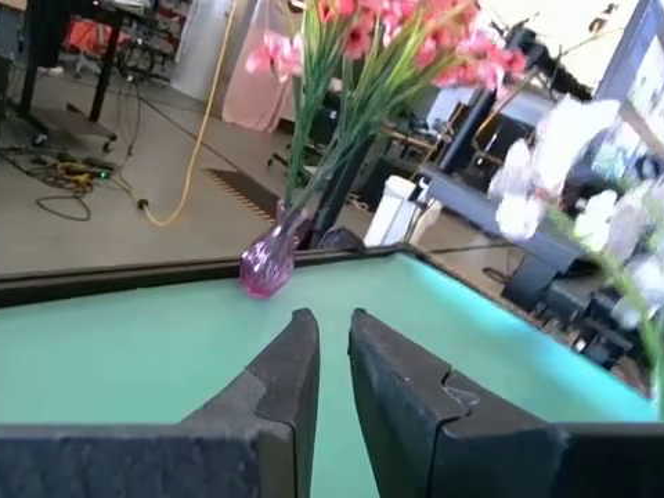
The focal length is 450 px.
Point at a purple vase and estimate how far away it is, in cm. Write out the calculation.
Pixel: (269, 256)
Opposite edges: (253, 294), (287, 216)
Apparent size = √((287 − 253)² + (294 − 216)²) = 85 px
Actual size ≈ 9.8 cm
Depth = focal length × actual size / apparent size = 450 × 9.8 / 85 = 51.9 cm
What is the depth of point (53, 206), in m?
2.235
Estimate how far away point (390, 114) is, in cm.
42.2
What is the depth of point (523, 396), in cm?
55.6
